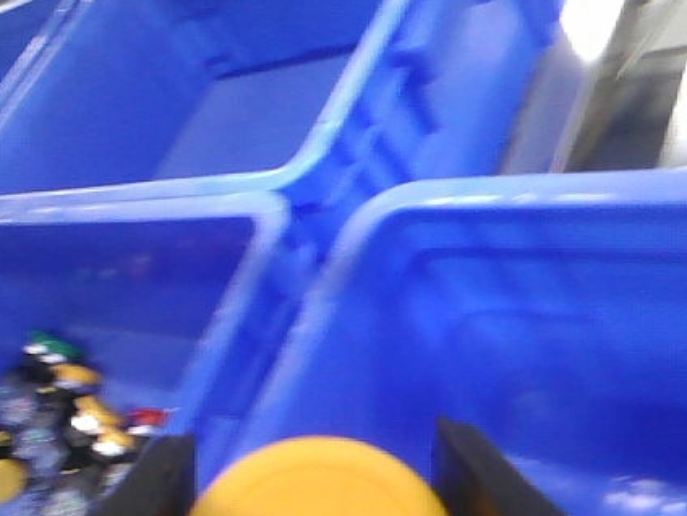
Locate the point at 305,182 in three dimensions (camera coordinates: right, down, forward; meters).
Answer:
(-0.019, -0.037, 0.385)

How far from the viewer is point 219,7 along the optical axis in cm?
75.0

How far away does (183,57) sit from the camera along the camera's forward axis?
0.808m

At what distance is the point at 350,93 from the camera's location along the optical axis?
403 millimetres

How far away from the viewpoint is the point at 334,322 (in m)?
0.318

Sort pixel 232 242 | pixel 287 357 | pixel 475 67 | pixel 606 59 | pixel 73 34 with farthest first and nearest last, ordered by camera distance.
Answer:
pixel 73 34
pixel 606 59
pixel 475 67
pixel 232 242
pixel 287 357

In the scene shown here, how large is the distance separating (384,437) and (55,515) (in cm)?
28.2

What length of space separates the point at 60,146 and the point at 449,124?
15.01 inches

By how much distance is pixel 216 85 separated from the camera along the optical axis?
0.833 metres

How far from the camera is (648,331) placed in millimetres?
331

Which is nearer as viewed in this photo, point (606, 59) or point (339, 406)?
point (339, 406)

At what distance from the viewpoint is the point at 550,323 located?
35.7 centimetres

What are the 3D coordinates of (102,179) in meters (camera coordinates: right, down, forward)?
(-0.224, -0.073, 0.734)

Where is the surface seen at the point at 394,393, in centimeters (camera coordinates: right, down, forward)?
(2.2, 6.0, 34.9)

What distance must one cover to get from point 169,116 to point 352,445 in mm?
729

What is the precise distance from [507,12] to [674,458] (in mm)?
311

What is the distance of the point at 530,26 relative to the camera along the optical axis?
0.566 m

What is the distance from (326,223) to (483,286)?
9.0cm

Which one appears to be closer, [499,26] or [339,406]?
[339,406]

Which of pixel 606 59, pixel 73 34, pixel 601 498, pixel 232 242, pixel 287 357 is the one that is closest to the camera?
pixel 287 357

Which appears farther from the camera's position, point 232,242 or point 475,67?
point 475,67

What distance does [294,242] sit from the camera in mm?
379

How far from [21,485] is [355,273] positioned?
0.368 meters
